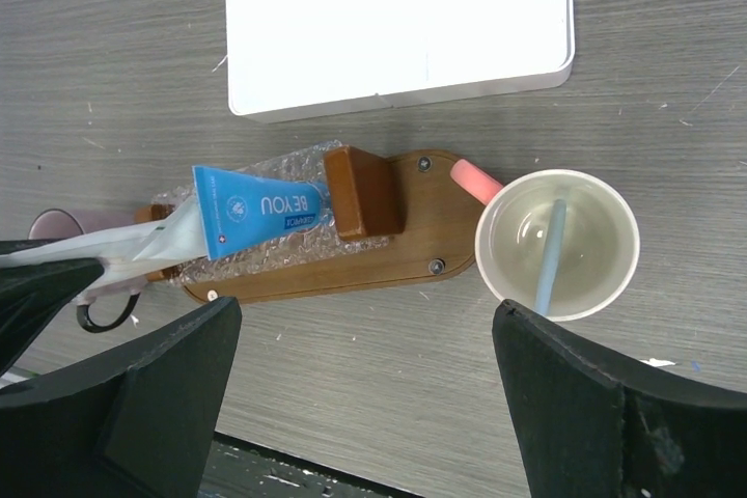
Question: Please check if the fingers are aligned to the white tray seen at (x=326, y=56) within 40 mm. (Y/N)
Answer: N

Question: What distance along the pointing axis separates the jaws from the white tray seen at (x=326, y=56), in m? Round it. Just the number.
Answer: 0.30

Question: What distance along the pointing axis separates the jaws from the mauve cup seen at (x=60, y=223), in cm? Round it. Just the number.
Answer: 21

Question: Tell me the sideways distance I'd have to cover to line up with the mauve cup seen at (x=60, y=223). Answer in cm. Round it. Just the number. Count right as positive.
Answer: -29

